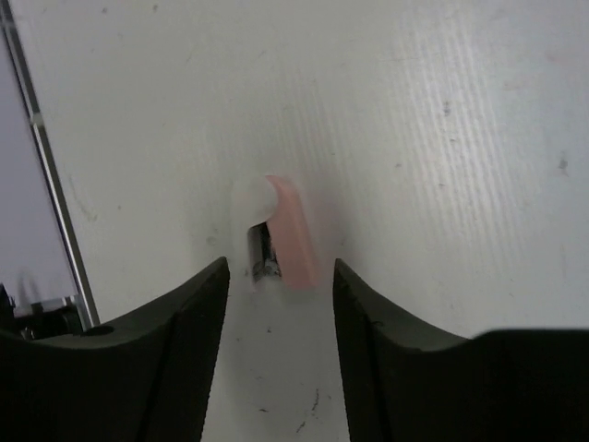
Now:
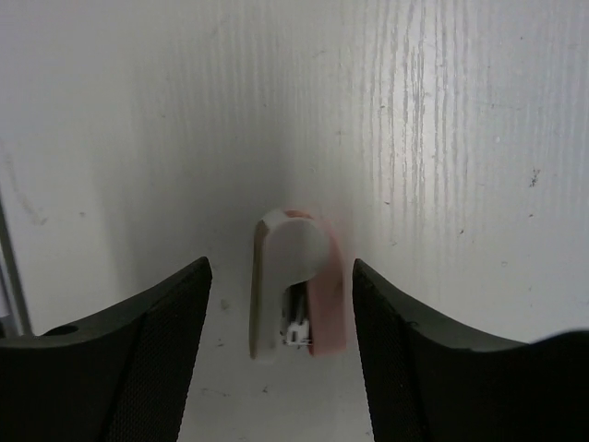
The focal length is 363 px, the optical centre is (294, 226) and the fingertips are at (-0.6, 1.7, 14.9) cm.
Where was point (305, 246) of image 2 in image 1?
[259, 196]
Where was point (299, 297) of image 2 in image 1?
[267, 238]
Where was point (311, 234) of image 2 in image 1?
[261, 187]
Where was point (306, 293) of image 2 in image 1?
[268, 232]
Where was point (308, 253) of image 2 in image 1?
[262, 201]
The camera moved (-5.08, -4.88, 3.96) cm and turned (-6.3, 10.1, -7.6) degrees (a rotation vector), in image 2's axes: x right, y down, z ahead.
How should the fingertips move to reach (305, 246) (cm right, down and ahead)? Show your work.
Match in image 1: (259, 196)
Lens distortion: small
Without the rotation = (259, 196) rotated by (6.3, -10.1, 7.6) degrees = (199, 145)
Disparity in x = 199 - 305 = -106 px
Pixels from centre = 199 - 294 = -95 px
Depth = (focal length × move right - pixels from centre × move ahead) / disparity = (363 × (-5.08) - (-95) × 3.96) / (-106) = (-1844.04 - (-376.2)) / (-106) = -1467.84 / (-106) = 13.8 cm
Right of the camera = (x - centre x) × depth / focal length = (305 - 294) × 13.8 / 363 = 0.4 cm
Down from the camera = (y - centre y) × depth / focal length = (246 - 226) × 13.8 / 363 = 0.8 cm
Offset = (right, down, depth) - fingertips = (0.4, 0.8, 13.8) - (-0.6, 1.7, 14.9) = (1.0, -0.9, -1.1) cm
Between the fingers? maybe
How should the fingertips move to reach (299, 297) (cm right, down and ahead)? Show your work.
Match in image 1: (267, 238)
Lens distortion: small
Without the rotation = (267, 238) rotated by (6.3, -10.1, 7.6) degrees = (202, 190)
Disparity in y = 190 - 297 = -107 px
Pixels from centre = 190 - 226 = -36 px
Depth = (focal length × move down - pixels from centre × move ahead) / disparity = (363 × (-4.88) - (-36) × 3.96) / (-107) = (-1771.44 - (-142.56)) / (-107) = -1628.88 / (-107) = 15.2 cm
Right of the camera = (x - centre x) × depth / focal length = (299 - 294) × 15.2 / 363 = 0.2 cm
Down from the camera = (y - centre y) × depth / focal length = (297 - 226) × 15.2 / 363 = 3.0 cm
Offset = (right, down, depth) - fingertips = (0.2, 3.0, 15.2) - (-0.6, 1.7, 14.9) = (0.8, 1.3, 0.3) cm
Between the fingers? maybe
